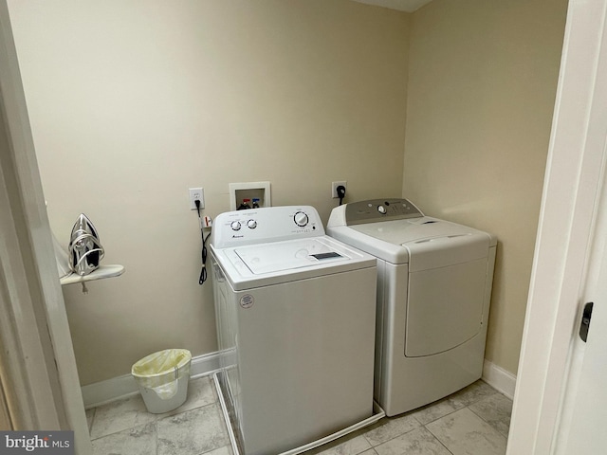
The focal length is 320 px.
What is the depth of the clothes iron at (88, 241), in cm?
141.6
